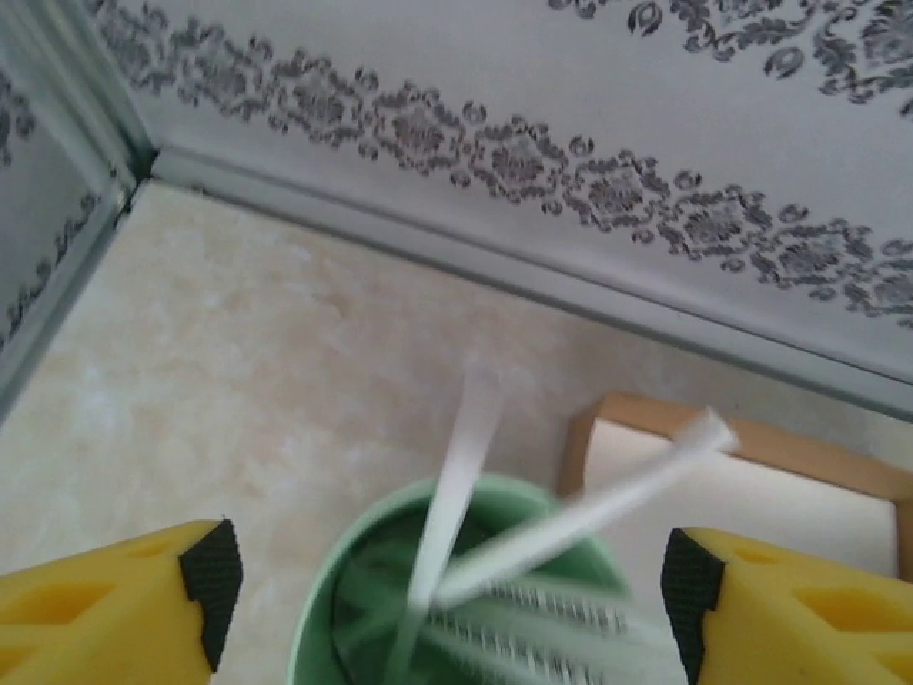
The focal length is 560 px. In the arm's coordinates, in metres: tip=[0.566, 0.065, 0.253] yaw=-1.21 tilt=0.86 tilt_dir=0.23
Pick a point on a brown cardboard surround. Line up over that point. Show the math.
Brown cardboard surround: at (768, 445)
Going straight down, the gripper lands at: (404, 567)
Error right in the image ≈ 0.207 m
Error up in the image ≈ 0.066 m
Image right, in the arm's axes = (cos(yaw), sin(yaw)) = (cos(-1.21), sin(-1.21)) = (0.353, -0.936)
Image up, in the arm's axes = (-sin(yaw), cos(yaw)) = (0.936, 0.353)
Move = error right * image right + error up * image up = 0.207 * (0.353, -0.936) + 0.066 * (0.936, 0.353) = (0.135, -0.170) m
New position = tip + move = (0.566, 0.065) + (0.135, -0.170) = (0.701, -0.105) m
Distance to move = sqrt(0.135^2 + (-0.170)^2) = 0.217 m
Lined up to begin with (within 0.02 m)? 0.217 >= 0.02, so no
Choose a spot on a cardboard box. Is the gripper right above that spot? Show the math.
Cardboard box: at (816, 498)
Going straight down, the gripper lands at: (404, 567)
Error right in the image ≈ 0.254 m
Error up in the image ≈ 0.042 m
Image right, in the arm's axes = (cos(yaw), sin(yaw)) = (cos(-1.21), sin(-1.21)) = (0.353, -0.936)
Image up, in the arm's axes = (-sin(yaw), cos(yaw)) = (0.936, 0.353)
Move = error right * image right + error up * image up = 0.254 * (0.353, -0.936) + 0.042 * (0.936, 0.353) = (0.129, -0.223) m
New position = tip + move = (0.566, 0.065) + (0.129, -0.223) = (0.695, -0.158) m
Distance to move = sqrt(0.129^2 + (-0.223)^2) = 0.258 m
Lined up (within 0.02 m)? 0.258 >= 0.02, so no
